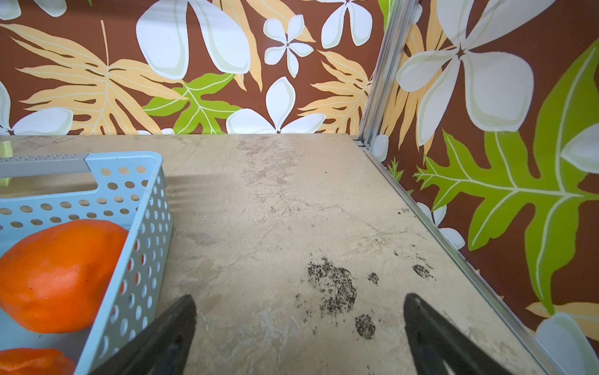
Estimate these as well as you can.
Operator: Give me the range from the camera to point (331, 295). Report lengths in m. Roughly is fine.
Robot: Around 0.21 m
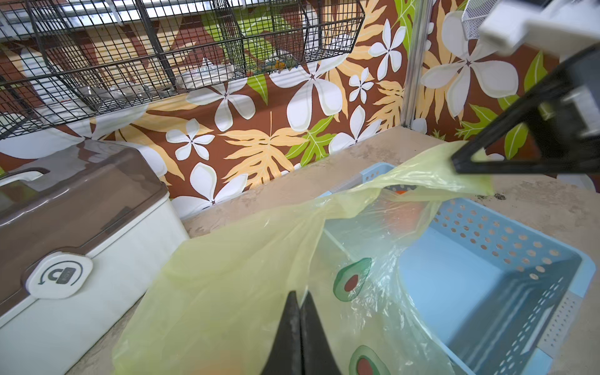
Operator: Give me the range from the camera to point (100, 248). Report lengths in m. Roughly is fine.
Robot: Around 0.29 m
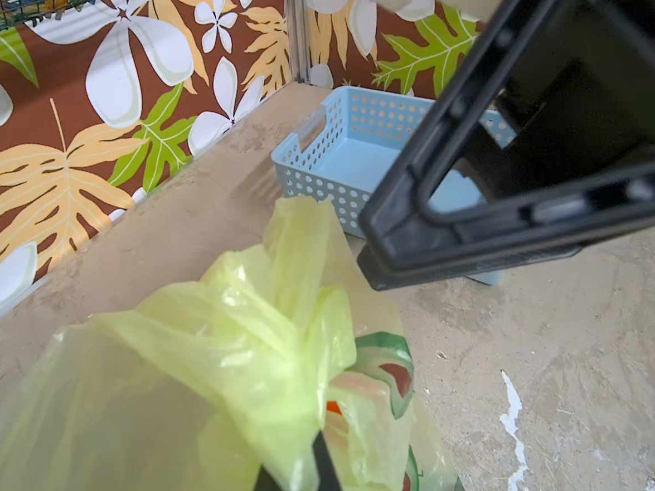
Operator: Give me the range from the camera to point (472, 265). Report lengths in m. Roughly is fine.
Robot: Around 0.08 m
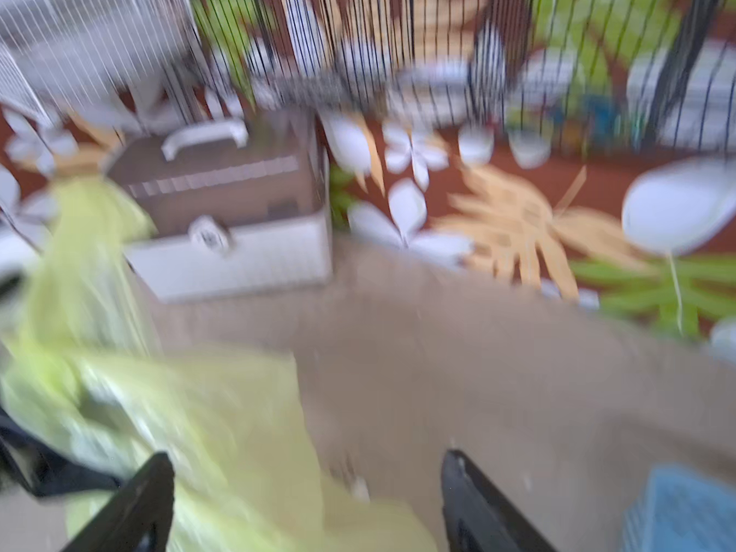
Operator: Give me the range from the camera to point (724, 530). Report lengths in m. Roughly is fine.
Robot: Around 0.33 m
